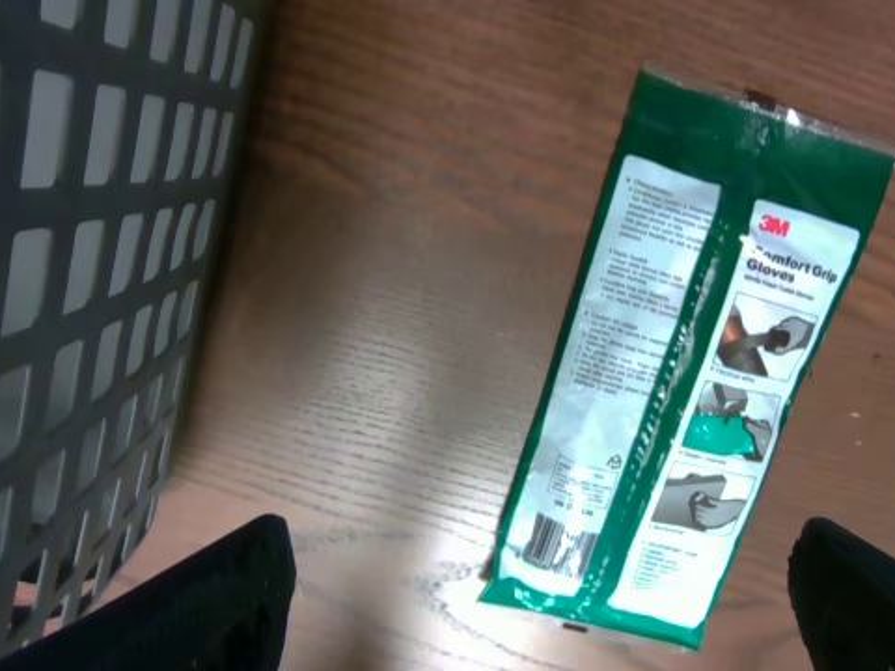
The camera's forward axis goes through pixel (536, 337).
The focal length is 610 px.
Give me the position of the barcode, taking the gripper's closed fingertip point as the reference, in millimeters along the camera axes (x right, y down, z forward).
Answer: 12, 87, 246
